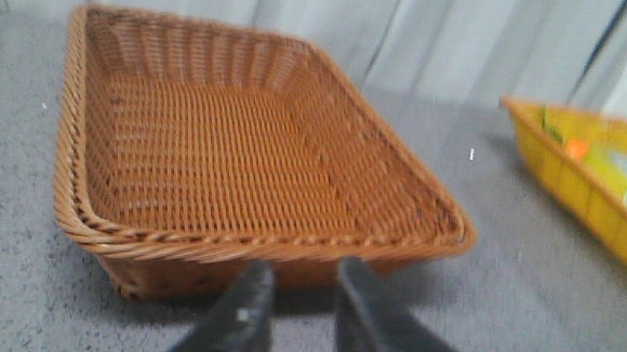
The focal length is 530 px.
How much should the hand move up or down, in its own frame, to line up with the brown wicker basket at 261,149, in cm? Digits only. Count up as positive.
-7.2
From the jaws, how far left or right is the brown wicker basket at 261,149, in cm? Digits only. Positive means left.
3.1
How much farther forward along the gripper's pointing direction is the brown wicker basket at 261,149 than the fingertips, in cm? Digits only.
34.0
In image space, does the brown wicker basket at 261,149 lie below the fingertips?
no
